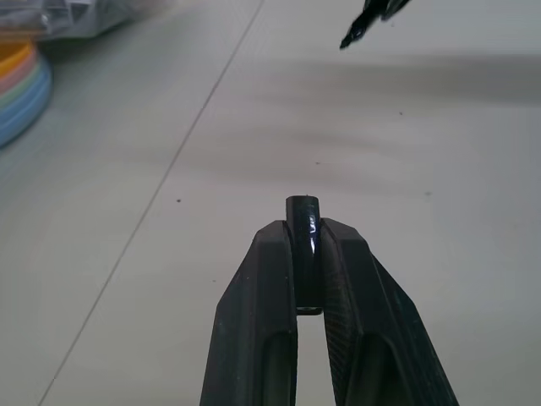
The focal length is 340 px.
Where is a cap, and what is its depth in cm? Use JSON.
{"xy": [303, 222], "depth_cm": 9.1}
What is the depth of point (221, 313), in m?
0.07
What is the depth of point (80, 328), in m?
0.20
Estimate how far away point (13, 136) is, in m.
0.30
